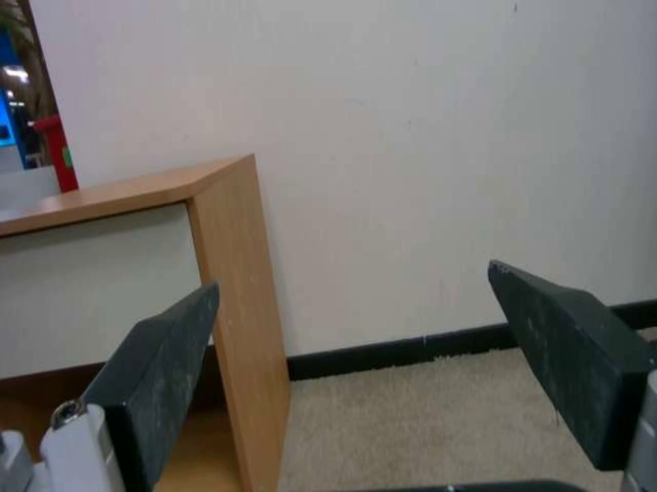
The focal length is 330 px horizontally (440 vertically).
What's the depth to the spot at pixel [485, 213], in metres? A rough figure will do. The spot at pixel [485, 213] sits about 0.76 metres away.
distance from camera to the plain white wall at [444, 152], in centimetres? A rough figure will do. 73 centimetres from the camera.
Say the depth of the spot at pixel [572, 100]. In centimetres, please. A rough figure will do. Depth: 70 centimetres.
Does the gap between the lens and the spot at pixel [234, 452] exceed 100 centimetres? Nope
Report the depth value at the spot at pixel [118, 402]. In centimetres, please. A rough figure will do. Depth: 7 centimetres.
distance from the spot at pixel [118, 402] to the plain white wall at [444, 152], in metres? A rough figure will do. Roughly 0.74 metres in a straight line.
